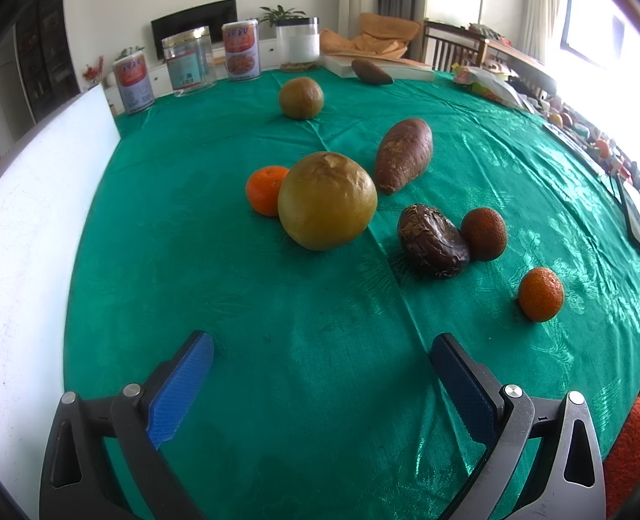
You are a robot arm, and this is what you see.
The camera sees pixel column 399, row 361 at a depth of 4.3in.
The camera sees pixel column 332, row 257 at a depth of 5.6in.
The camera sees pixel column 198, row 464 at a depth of 3.1in.
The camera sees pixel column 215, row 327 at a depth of 4.6in.
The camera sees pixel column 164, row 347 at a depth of 4.3in.
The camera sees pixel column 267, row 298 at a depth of 5.0in.
